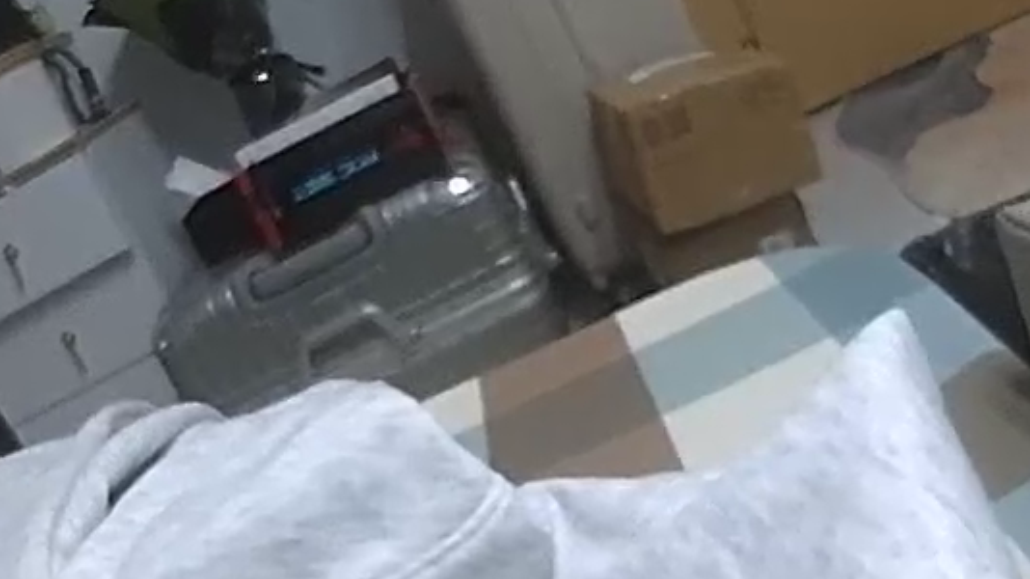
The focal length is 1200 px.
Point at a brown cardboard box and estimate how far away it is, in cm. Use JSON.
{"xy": [703, 137], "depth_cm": 135.9}
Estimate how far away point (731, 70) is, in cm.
135.4
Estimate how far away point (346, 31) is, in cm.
208.2
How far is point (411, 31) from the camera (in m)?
2.092
